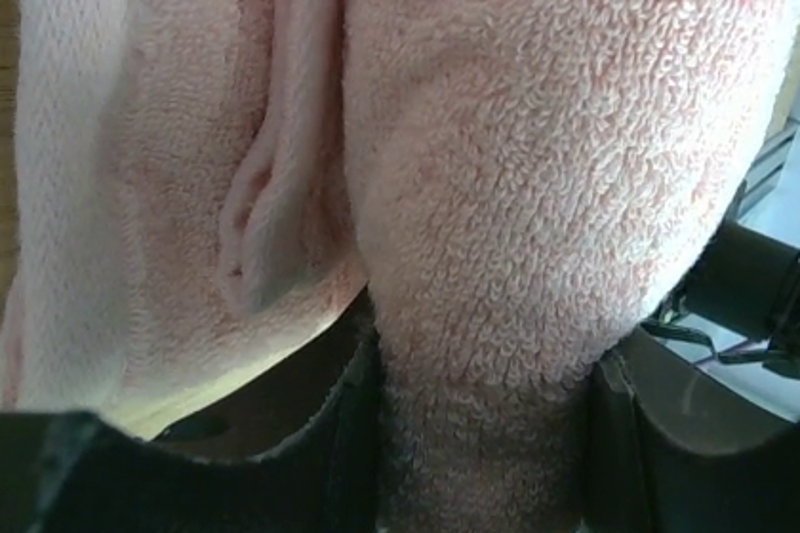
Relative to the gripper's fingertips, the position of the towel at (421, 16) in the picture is higher.
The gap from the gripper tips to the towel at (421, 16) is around 66 mm.
